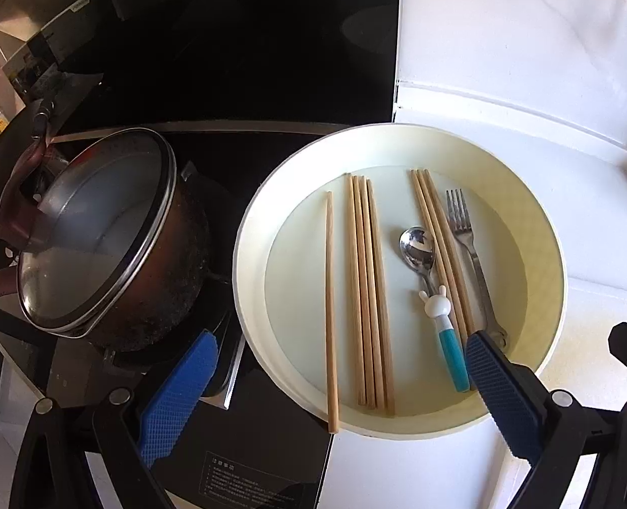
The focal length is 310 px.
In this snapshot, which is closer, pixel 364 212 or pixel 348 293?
pixel 348 293

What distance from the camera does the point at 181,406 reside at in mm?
81

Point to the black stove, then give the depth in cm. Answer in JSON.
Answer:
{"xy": [266, 438], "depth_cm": 25.6}

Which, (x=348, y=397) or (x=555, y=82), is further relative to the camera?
(x=555, y=82)

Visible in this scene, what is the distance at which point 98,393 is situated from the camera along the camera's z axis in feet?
0.95

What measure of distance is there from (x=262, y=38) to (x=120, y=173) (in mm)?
221

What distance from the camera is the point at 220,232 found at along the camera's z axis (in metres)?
0.30

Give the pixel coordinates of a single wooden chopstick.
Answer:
[330, 306]

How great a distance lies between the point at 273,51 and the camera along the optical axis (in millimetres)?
313

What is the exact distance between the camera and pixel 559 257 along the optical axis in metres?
0.21

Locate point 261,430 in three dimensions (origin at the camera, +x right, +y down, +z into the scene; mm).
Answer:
(-54, 169, 260)

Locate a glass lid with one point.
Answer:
(98,231)

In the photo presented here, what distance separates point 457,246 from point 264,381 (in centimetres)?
23.3

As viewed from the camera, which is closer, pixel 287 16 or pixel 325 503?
pixel 325 503

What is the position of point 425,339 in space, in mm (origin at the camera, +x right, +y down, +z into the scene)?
(97, 76, 252)

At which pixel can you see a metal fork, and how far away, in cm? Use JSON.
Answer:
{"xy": [468, 250], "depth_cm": 28.0}

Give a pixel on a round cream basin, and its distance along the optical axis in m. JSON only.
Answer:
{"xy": [550, 260], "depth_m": 0.221}

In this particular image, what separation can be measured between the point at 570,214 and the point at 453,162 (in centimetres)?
19.4

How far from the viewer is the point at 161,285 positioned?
0.21m

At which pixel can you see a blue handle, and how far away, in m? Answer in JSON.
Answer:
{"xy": [453, 359], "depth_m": 0.222}

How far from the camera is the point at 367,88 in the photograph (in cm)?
33.1

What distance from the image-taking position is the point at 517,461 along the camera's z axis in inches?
7.75

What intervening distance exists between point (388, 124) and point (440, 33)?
0.17m
